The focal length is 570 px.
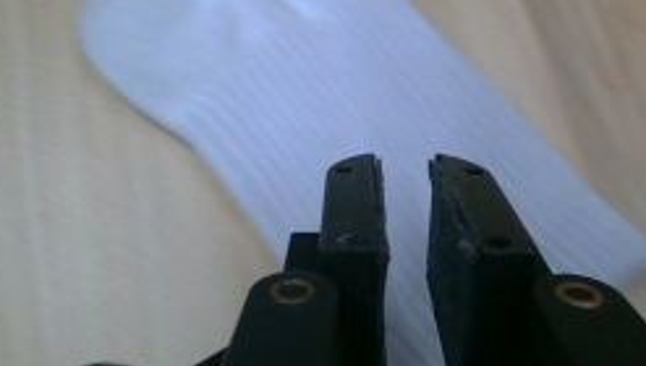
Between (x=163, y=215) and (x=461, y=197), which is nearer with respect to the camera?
(x=461, y=197)

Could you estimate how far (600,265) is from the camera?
12.1 cm

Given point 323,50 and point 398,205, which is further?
point 323,50

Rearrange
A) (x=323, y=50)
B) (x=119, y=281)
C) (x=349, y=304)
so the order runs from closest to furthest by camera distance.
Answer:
(x=349, y=304), (x=119, y=281), (x=323, y=50)

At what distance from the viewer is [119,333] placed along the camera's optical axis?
0.129 metres

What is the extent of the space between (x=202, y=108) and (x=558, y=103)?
0.308 feet

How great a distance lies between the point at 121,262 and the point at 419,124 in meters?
0.079

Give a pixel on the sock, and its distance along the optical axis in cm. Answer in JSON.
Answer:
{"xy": [291, 53], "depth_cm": 15.3}

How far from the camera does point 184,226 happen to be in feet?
0.449

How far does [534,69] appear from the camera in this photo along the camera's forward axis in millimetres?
152

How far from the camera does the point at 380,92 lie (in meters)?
0.149

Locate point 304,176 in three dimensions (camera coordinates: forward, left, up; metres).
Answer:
(0.141, 0.004, 0.002)

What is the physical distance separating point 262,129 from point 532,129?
70 mm

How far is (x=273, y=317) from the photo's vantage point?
0.066 metres

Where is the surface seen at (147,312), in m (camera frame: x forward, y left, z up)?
(0.130, 0.039, -0.029)

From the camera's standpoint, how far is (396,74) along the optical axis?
0.151 m

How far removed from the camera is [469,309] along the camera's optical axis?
0.240 ft

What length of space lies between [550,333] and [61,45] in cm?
14.1
